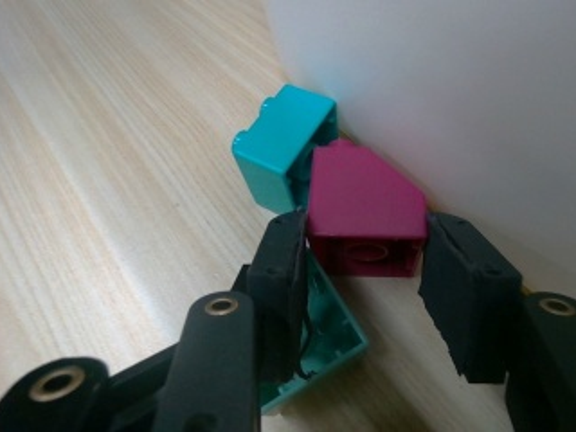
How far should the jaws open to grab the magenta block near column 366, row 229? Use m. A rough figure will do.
Roughly 0.03 meters.
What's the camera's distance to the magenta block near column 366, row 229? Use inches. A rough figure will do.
Roughly 4 inches.
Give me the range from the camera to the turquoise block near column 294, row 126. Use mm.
Roughly 111 millimeters.
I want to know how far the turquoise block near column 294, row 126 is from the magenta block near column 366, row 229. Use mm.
Roughly 38 millimeters.
